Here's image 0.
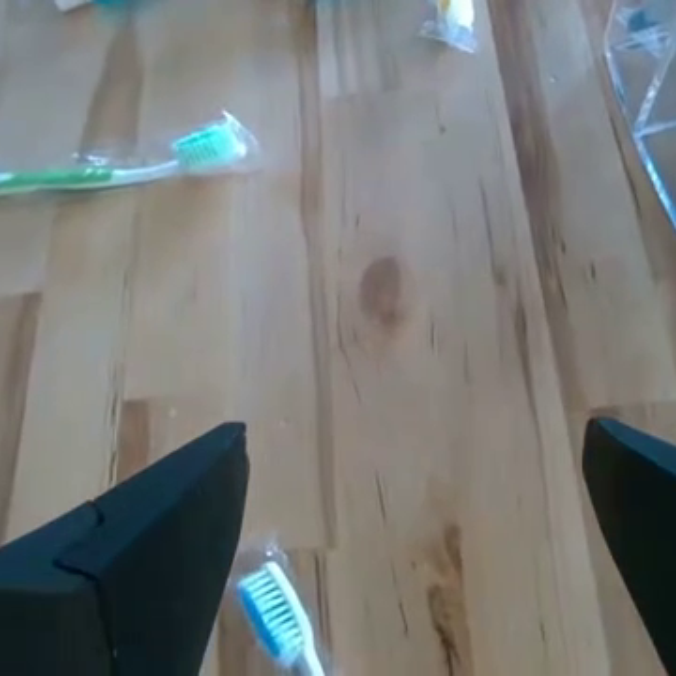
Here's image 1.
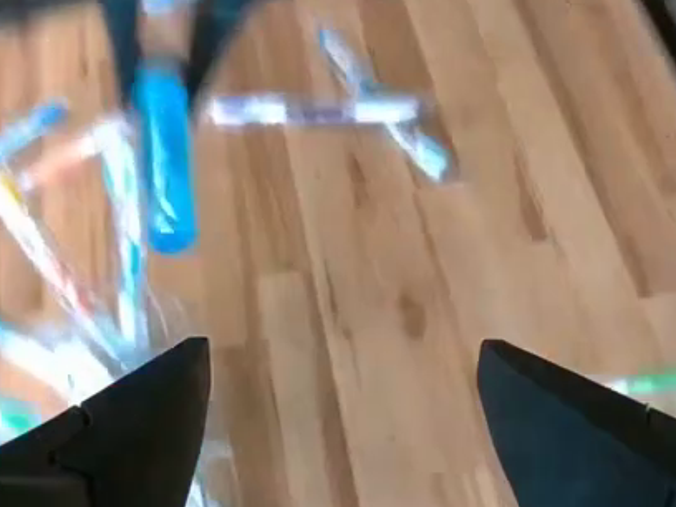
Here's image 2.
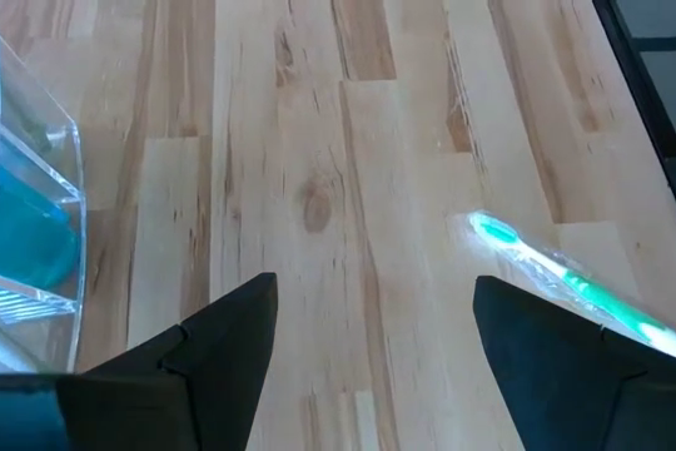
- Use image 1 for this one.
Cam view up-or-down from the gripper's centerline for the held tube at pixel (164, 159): Up
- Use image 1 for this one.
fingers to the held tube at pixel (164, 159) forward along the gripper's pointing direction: 12 centimeters
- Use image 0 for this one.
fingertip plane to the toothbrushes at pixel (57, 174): 20 centimeters
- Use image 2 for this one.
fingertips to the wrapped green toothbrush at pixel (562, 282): 19 centimeters
